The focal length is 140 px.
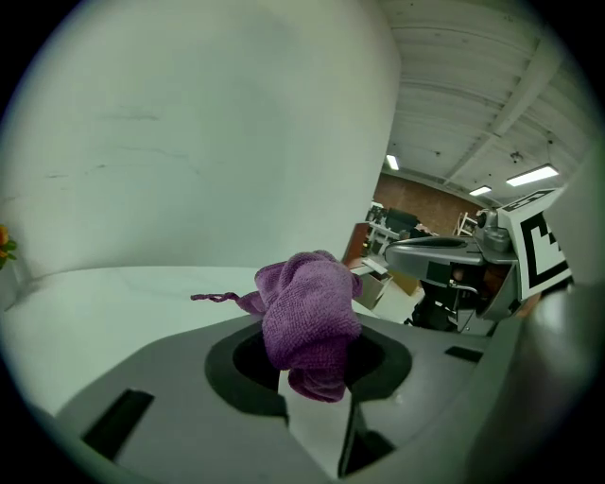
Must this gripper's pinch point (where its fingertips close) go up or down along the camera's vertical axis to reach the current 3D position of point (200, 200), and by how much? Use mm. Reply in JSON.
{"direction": "up", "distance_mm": 148}

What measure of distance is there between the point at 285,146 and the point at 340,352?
0.474m

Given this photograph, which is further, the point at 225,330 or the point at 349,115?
the point at 349,115

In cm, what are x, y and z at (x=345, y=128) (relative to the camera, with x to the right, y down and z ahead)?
(18.1, -53.1, 54.6)

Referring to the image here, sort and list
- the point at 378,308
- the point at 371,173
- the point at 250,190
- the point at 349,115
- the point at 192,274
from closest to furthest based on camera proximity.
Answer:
the point at 192,274, the point at 250,190, the point at 349,115, the point at 371,173, the point at 378,308

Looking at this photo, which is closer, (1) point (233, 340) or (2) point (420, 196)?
(1) point (233, 340)

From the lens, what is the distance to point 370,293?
1.056 meters

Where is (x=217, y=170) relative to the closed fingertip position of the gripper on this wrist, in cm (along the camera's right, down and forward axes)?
(-20.8, -21.7, 16.4)

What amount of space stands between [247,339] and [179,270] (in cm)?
24.1

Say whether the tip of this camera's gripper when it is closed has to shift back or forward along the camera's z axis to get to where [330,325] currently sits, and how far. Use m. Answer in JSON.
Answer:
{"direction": "back", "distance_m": 0.046}

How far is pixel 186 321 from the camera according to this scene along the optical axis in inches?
5.34

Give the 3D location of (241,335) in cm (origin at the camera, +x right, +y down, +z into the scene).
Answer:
(-3.5, 5.0, 6.5)

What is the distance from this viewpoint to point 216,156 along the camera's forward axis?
259mm

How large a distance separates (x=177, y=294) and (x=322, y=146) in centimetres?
61.8

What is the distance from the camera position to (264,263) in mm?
513

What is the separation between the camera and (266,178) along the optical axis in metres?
0.382

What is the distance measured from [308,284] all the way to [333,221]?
75.8 cm

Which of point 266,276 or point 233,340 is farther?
point 266,276

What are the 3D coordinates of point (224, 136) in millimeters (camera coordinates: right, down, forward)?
(-181, -236, 249)

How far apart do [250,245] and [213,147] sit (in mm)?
288

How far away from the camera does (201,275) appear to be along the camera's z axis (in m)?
0.214

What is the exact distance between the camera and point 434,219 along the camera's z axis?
147.16 inches

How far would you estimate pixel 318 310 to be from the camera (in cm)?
6.9

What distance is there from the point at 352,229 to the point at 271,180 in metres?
0.864

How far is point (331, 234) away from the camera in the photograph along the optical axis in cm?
85.8

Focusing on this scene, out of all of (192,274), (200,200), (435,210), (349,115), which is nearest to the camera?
(192,274)

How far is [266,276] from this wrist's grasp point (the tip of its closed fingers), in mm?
48
